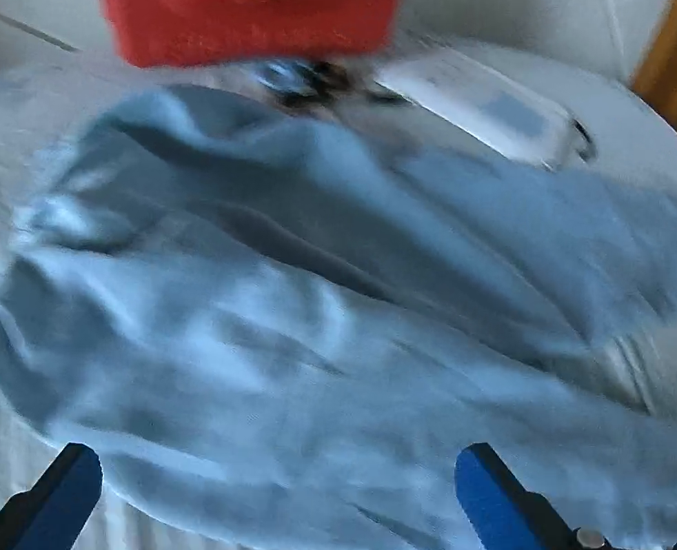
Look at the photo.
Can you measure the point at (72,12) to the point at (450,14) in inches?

around 23.1 inches

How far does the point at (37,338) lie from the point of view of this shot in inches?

around 7.5 inches

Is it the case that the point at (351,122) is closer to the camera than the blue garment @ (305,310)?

no

